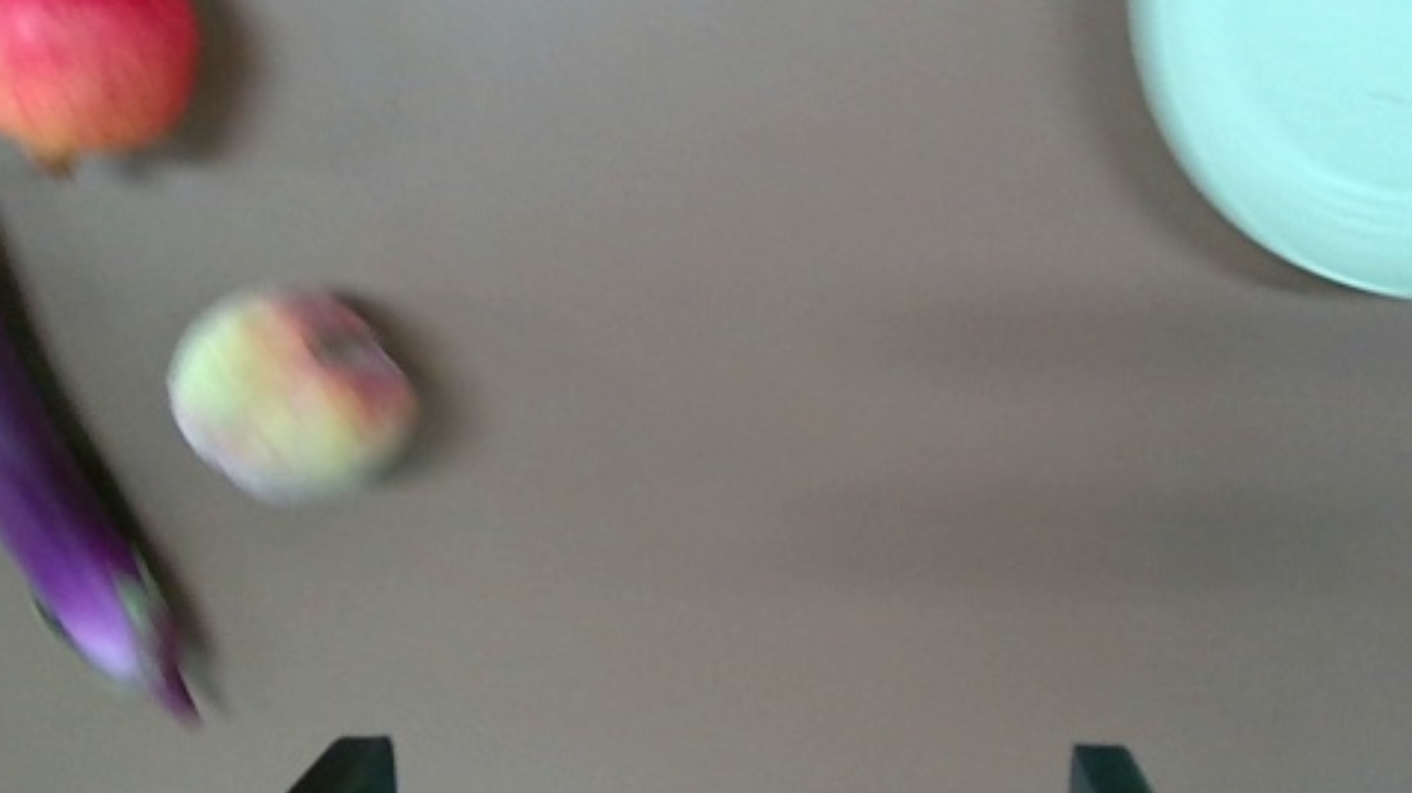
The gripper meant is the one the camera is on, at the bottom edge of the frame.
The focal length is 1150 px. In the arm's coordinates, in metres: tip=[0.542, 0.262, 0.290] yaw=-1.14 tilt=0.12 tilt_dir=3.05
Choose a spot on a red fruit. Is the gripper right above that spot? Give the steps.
Red fruit: pixel (63, 31)
Spot straight below the gripper: (826, 346)
Error right in the image: about -0.246 m
Error up in the image: about 0.121 m
Image right, in the arm's axes = (cos(yaw), sin(yaw)) = (cos(-1.14), sin(-1.14)) = (0.418, -0.909)
Image up, in the arm's axes = (-sin(yaw), cos(yaw)) = (0.909, 0.418)
Move = error right * image right + error up * image up = -0.246 * (0.418, -0.909) + 0.121 * (0.909, 0.418) = (0.007, 0.274) m
Goal = tip + move = (0.542, 0.262) + (0.007, 0.274) = (0.549, 0.536) m
Distance to move = sqrt(0.007^2 + 0.274^2) = 0.274 m
Lined up (within 0.02 m)? 0.274 >= 0.02, so no
